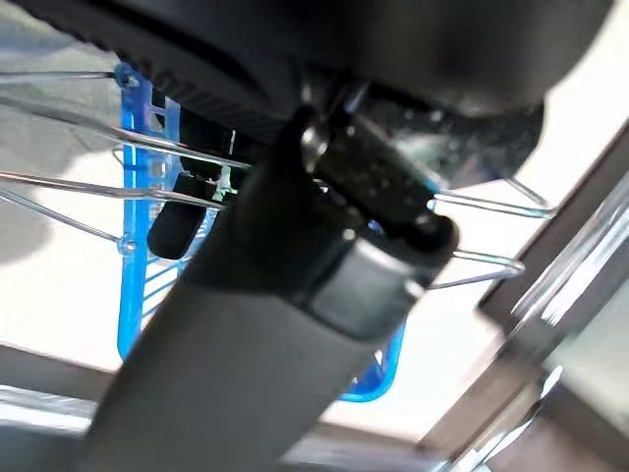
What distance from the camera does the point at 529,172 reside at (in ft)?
2.67

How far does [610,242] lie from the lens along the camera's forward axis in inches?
31.76

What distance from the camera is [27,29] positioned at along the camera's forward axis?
37.9cm

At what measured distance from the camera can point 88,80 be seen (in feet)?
1.39

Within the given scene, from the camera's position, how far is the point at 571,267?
32.52 inches

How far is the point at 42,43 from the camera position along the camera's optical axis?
1.280 ft

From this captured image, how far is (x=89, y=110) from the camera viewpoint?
0.44 metres

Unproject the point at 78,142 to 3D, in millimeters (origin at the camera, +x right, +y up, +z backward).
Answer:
(-361, 165, -449)

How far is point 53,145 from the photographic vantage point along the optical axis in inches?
17.34

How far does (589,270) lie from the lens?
0.82 metres
